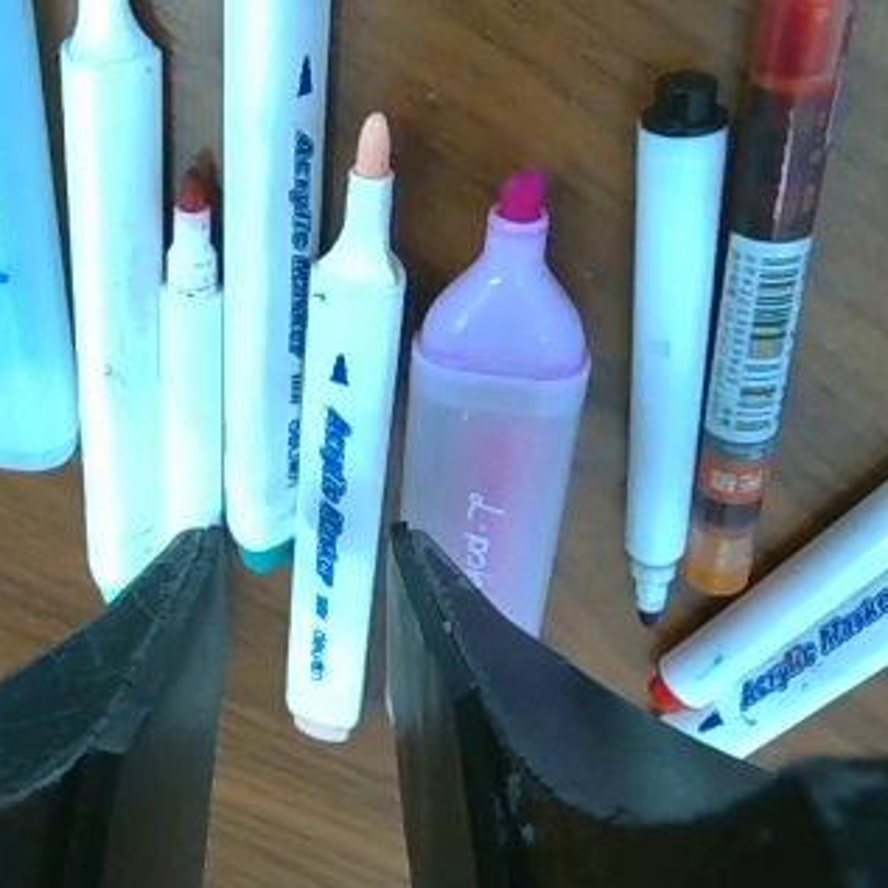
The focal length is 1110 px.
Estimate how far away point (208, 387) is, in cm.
15.8
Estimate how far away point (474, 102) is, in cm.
13.6
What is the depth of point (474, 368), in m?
0.146
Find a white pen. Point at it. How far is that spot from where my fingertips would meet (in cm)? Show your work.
Where the fingertips would meet: at (300, 548), depth ≈ 14.9 cm
White pen: at (110, 63), depth ≈ 13.3 cm
Forward = object depth - fingertip depth = 13.3 - 14.9 = -1.6 cm
Right of the fingertips ≈ -2.3 cm
Down from the fingertips ≈ -6.1 cm
Distance = √(forward² + right² + down²) = √((-1.6)² + (-2.3)² + (-6.1)²) = 6.7 cm
